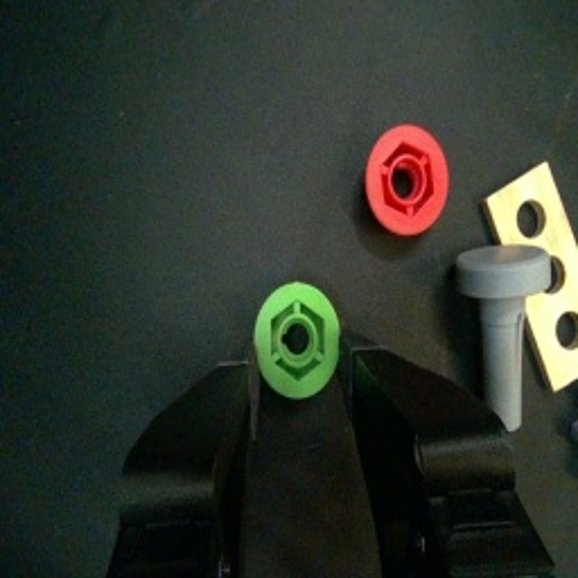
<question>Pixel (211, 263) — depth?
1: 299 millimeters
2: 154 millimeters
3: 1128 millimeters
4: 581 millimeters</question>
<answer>2</answer>
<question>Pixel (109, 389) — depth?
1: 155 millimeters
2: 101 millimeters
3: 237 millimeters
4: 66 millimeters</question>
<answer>1</answer>
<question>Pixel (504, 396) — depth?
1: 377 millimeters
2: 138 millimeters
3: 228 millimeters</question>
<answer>2</answer>
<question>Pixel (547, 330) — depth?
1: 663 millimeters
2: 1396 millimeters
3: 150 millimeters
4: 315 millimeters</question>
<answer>3</answer>
